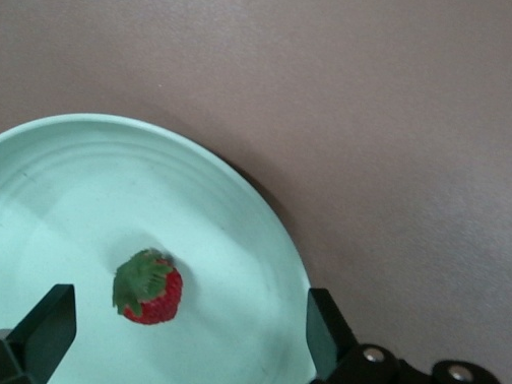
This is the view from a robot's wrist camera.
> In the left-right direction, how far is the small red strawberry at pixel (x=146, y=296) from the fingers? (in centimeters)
In the left-right direction, the small red strawberry at pixel (x=146, y=296) is displaced from the claw by 2.0cm left.
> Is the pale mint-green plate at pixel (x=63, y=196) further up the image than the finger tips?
Yes.
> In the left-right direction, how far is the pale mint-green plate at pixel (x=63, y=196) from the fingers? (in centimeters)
In the left-right direction, the pale mint-green plate at pixel (x=63, y=196) is displaced from the claw by 6.7cm left.
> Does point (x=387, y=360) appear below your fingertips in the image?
Yes.
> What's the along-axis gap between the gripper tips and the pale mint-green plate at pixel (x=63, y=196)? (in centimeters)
Ignoring sideways offset, the pale mint-green plate at pixel (x=63, y=196) is ahead of the fingertips along the gripper's axis by 3.9cm.
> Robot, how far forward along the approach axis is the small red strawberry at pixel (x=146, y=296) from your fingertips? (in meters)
Counting only the direction the gripper points, the small red strawberry at pixel (x=146, y=296) is ahead of the jaw tips by 0.008m.
